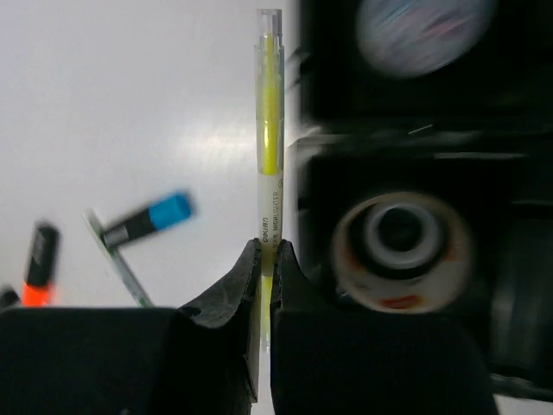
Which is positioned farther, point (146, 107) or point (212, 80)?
point (146, 107)

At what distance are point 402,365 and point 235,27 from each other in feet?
0.88

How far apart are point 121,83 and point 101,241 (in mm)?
152

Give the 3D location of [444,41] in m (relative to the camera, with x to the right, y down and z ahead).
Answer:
(0.084, -0.085, 0.175)

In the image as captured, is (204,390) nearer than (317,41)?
Yes

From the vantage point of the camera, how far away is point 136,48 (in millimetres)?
276

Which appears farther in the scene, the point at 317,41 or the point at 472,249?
the point at 472,249

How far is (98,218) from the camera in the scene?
0.33m

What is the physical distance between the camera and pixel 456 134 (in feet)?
0.52

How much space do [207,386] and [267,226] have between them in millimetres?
82

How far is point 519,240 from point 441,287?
6.8 centimetres

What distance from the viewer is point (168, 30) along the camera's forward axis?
0.867 feet

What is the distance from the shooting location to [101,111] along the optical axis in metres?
0.30

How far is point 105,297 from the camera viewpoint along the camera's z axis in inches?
14.05

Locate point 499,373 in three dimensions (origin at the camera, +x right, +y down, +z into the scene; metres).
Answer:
(0.117, 0.092, 0.182)

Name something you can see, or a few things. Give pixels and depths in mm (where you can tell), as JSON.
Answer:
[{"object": "silvery tape ring", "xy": [402, 238]}, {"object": "thin pale yellow stick", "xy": [270, 130], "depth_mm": 124}, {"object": "round clear pot", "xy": [423, 29]}]

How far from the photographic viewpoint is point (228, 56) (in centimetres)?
25.7

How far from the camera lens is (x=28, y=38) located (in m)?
0.30
